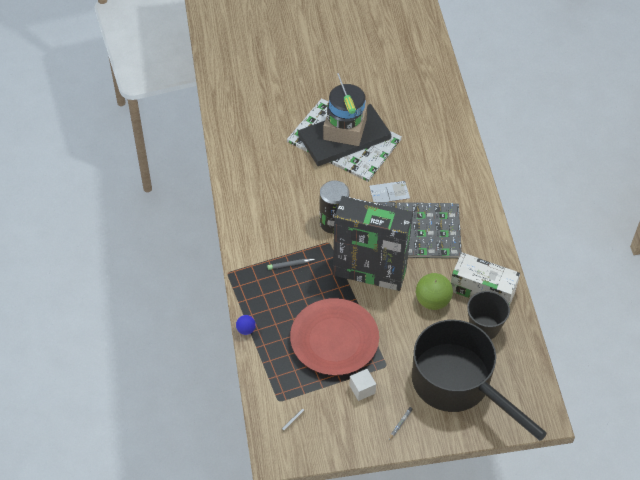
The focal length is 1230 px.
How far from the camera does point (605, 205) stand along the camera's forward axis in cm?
385.5

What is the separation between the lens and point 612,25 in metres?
4.319

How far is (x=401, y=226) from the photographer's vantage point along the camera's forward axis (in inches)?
100.63

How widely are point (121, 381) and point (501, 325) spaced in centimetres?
131.1

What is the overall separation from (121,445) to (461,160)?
1.233m

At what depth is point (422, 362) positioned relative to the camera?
2612mm

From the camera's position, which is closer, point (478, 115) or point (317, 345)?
point (317, 345)

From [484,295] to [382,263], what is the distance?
0.753 feet

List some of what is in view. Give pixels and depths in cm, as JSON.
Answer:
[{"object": "plate", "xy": [334, 336], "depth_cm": 264.8}, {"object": "can", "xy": [340, 104], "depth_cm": 283.9}]

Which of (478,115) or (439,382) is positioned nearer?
(439,382)

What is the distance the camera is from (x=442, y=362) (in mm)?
2612

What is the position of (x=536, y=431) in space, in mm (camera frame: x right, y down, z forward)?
(422, 373, 2389)

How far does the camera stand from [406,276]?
2.745 m

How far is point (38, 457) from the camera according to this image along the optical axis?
10.945ft

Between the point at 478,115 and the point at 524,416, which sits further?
the point at 478,115

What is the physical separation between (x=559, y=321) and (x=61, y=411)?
1455 mm

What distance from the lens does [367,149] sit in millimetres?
2947

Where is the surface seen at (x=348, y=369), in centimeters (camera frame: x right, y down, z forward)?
(6.0, 27.3, 258.6)
